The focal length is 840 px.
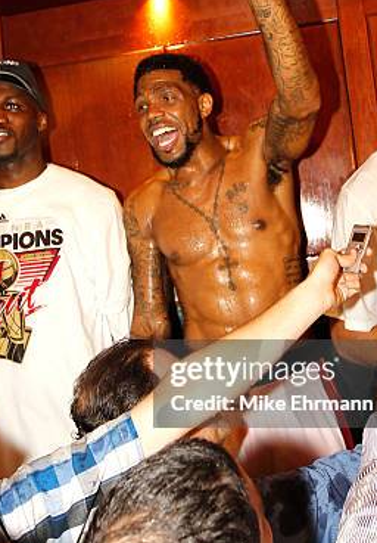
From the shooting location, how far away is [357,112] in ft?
10.5

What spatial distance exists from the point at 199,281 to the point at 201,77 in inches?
29.4

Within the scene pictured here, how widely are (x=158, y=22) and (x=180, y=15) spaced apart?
97mm

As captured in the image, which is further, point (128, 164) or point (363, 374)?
point (128, 164)

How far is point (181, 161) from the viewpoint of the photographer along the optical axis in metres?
2.87

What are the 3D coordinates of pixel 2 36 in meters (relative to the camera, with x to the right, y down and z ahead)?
(-0.79, -1.00, 3.54)

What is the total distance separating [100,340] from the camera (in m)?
2.72

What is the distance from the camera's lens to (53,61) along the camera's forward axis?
3515 millimetres

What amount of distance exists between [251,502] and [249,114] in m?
2.56

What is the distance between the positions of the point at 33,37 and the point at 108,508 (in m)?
2.87

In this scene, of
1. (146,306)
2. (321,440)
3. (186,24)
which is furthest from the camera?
(186,24)

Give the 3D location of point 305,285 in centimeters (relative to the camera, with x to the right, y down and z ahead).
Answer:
(19, 2, 137)

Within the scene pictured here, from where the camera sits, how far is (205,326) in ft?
9.30

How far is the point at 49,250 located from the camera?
276cm

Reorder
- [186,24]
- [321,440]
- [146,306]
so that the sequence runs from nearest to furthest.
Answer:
[321,440], [146,306], [186,24]

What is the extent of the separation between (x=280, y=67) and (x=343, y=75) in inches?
39.8

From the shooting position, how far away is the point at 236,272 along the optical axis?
277cm

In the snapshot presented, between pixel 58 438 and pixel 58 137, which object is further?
pixel 58 137

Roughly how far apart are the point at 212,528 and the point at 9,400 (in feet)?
5.93

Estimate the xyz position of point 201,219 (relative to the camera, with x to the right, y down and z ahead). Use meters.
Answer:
(0.04, -0.18, 2.83)

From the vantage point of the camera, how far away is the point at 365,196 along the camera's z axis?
2.51 meters

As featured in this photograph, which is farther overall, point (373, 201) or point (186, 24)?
point (186, 24)

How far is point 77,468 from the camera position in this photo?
137 cm
